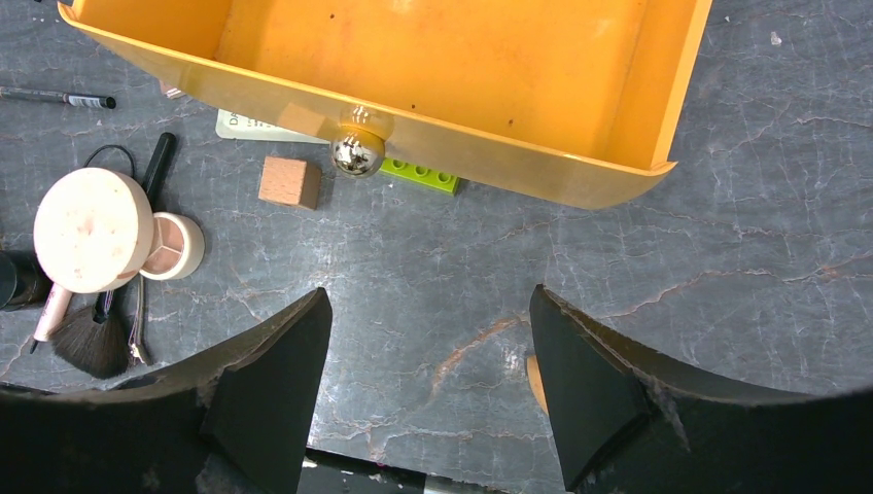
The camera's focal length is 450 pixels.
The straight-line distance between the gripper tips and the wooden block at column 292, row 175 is 185mm.
